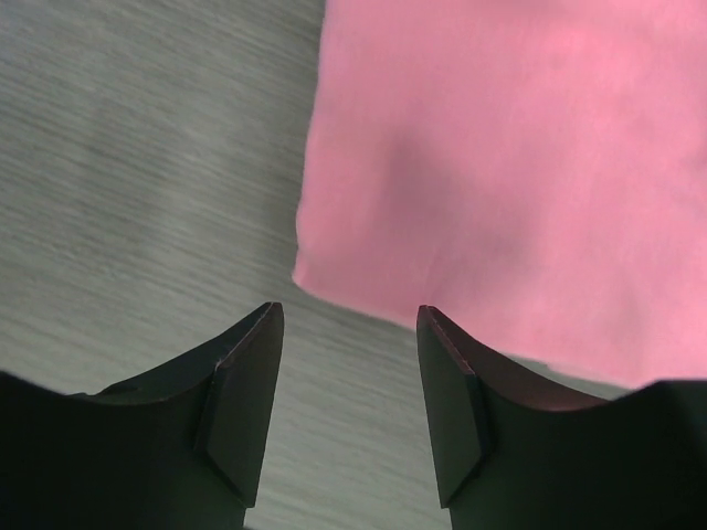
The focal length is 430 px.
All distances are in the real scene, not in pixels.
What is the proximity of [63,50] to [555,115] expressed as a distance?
0.173 m

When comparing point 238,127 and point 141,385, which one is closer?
point 141,385

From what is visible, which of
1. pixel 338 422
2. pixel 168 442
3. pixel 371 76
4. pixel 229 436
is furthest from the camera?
pixel 338 422

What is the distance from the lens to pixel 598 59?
140 mm

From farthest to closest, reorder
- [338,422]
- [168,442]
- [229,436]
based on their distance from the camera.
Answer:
1. [338,422]
2. [229,436]
3. [168,442]

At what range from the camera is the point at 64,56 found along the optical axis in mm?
152

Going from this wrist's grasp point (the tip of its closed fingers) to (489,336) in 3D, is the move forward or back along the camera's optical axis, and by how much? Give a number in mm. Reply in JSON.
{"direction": "forward", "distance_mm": 24}

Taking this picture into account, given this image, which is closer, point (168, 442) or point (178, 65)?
point (168, 442)

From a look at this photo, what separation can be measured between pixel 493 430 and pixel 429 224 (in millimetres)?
102

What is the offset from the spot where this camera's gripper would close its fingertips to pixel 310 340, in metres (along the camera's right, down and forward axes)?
(-0.016, 0.015, 0.038)

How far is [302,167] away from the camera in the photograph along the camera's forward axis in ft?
0.529

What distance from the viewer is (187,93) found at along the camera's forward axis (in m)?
0.154

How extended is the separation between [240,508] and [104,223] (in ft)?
0.418

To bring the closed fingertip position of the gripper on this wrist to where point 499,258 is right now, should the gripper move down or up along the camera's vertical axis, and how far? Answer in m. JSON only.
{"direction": "up", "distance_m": 0.020}

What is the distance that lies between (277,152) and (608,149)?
118mm

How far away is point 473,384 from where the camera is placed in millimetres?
82

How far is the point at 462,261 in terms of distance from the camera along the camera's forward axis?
0.166 metres

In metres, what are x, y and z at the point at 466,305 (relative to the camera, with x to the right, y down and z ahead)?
(0.044, 0.016, 0.170)

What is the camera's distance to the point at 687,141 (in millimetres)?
148

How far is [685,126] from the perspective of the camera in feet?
0.480

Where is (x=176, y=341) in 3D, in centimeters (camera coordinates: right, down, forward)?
(-7.9, 3.4, 19.1)

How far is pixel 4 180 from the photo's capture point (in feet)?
0.554

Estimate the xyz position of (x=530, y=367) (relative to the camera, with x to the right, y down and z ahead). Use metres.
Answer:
(0.075, 0.044, 0.184)

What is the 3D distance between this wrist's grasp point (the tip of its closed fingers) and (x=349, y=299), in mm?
27

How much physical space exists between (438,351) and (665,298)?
4.38 inches

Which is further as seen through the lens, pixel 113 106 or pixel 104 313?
pixel 104 313

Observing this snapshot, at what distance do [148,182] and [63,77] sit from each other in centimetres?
4.5
